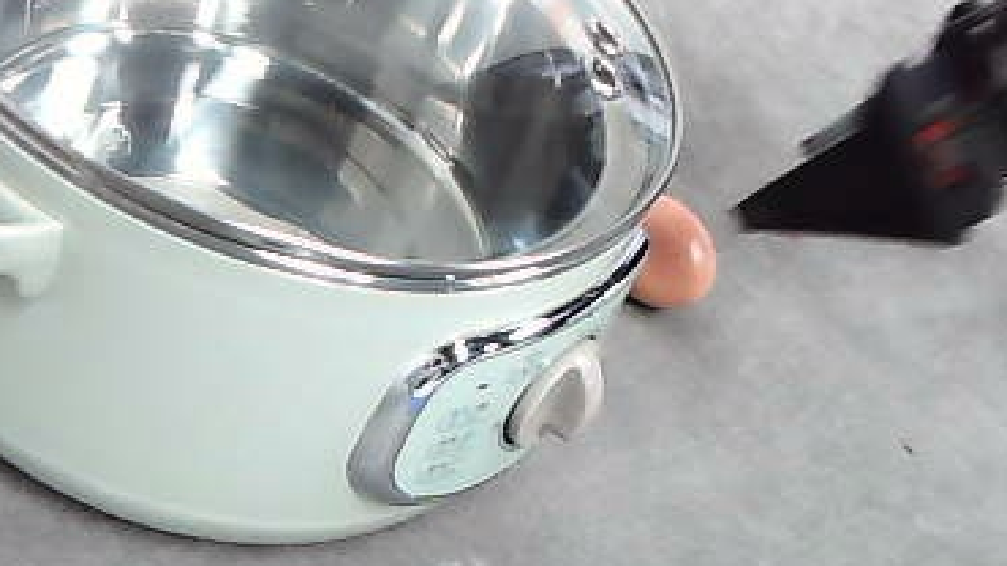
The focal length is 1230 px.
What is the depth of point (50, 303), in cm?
31.4
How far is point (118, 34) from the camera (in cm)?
42.7
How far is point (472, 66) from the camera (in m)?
0.449
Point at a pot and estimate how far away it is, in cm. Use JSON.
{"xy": [265, 142], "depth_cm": 47.1}
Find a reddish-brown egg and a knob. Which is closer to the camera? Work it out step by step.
Reddish-brown egg: at (679, 273), depth ≈ 52.6 cm
Knob: at (562, 395), depth ≈ 36.0 cm
Comparison: 36.0 < 52.6
Closer to the camera: knob
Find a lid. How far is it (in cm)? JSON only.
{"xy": [453, 123], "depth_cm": 46.7}
